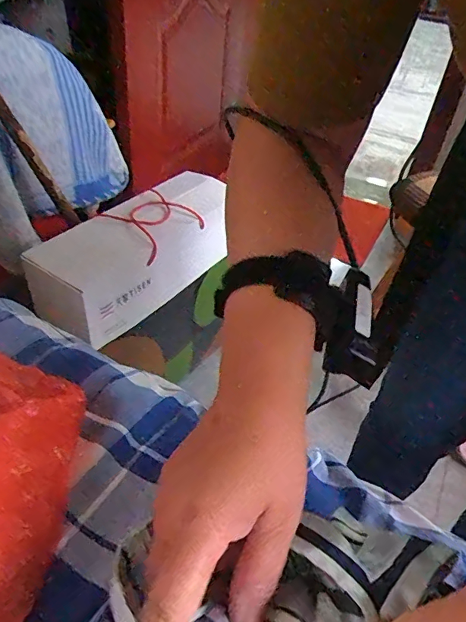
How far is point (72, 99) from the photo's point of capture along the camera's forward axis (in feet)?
3.397

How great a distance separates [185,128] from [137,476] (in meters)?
1.414

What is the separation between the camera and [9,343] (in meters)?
0.441

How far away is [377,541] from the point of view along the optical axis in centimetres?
26.9

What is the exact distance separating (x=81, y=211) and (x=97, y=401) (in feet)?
2.893

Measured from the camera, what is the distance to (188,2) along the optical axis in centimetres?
142.8

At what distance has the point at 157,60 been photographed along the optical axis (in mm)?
1347

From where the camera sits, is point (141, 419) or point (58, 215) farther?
point (58, 215)

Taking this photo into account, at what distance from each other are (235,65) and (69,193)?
3.331 feet

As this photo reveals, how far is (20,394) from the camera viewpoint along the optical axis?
364 mm

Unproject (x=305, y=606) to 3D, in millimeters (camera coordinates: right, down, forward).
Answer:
(37, 151, 236)

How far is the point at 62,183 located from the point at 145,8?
554 mm

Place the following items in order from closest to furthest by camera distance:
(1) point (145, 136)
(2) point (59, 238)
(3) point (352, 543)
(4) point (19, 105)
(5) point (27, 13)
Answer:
(3) point (352, 543) → (2) point (59, 238) → (4) point (19, 105) → (5) point (27, 13) → (1) point (145, 136)

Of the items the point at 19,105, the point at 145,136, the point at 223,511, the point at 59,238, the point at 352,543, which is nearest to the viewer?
the point at 223,511

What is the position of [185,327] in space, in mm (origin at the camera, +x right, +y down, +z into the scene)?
(-105, 35, 1006)

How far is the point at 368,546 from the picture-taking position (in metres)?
0.268

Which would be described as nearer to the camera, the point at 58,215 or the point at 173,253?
the point at 173,253

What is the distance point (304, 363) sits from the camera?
0.875ft

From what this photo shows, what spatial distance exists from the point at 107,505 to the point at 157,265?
0.550 meters

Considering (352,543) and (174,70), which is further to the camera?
(174,70)

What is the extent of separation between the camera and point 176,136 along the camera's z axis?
1528 millimetres

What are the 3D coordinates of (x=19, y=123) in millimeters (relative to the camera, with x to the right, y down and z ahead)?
(-417, -365, 904)

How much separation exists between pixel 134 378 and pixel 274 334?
0.687ft
